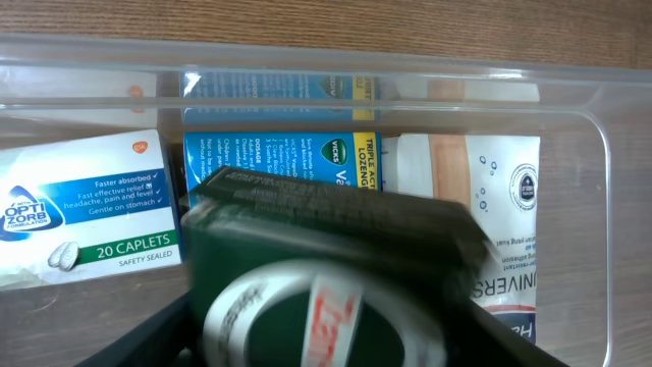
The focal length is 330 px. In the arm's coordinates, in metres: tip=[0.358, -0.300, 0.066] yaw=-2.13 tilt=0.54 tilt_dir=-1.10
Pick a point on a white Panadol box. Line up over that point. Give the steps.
White Panadol box: pixel (89, 222)
Spot straight below the gripper: (324, 300)
Gap right in the picture ≈ -0.072 m
Gap up in the picture ≈ 0.020 m
Picture right, in the arm's axes = (cos(yaw), sin(yaw)) = (cos(-2.13), sin(-2.13)) = (-0.531, -0.848)
Picture up, in the arm's axes = (-sin(yaw), cos(yaw)) = (0.848, -0.531)
Move = gap right * picture right + gap up * picture up = -0.072 * (-0.531, -0.848) + 0.020 * (0.848, -0.531) = (0.055, 0.050) m
Goal = tip + move = (0.358, -0.300) + (0.055, 0.050) = (0.413, -0.250) m
Length of the move = sqrt(0.055^2 + 0.050^2) = 0.074 m
Lined up before the move (within 0.02 m)? 0.074 >= 0.02, so no
